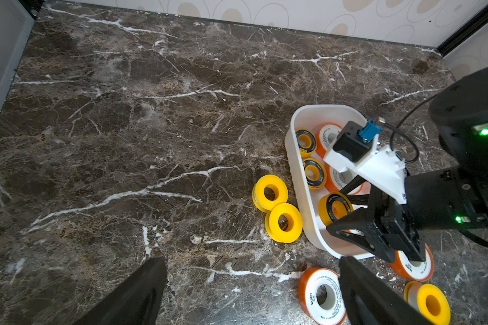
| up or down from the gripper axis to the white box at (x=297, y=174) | down |
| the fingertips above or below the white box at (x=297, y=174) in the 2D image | below |
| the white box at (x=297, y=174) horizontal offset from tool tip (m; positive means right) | 0.079 |
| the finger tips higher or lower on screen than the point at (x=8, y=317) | higher |
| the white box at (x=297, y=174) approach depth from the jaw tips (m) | 0.208 |
